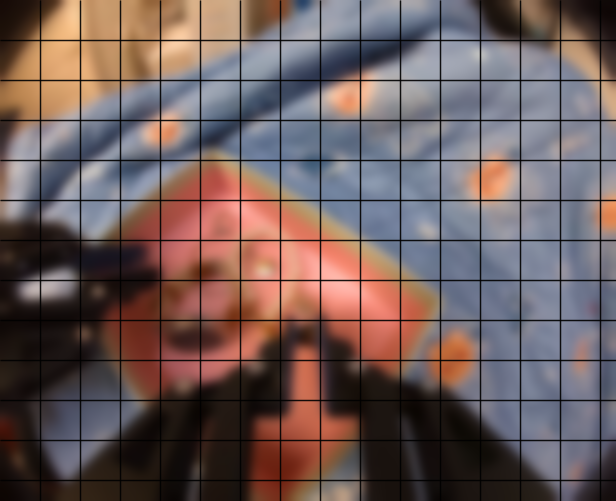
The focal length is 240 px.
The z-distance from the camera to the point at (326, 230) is 14.7 centimetres.
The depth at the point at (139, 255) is 13.3 centimetres.
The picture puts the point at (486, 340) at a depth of 14.9 centimetres.
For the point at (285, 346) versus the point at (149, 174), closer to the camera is the point at (285, 346).
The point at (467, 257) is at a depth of 18.7 centimetres.
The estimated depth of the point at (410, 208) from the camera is 20.2 centimetres.
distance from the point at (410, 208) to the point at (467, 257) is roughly 7.3 centimetres
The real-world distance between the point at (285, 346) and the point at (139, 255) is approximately 12.0 centimetres.
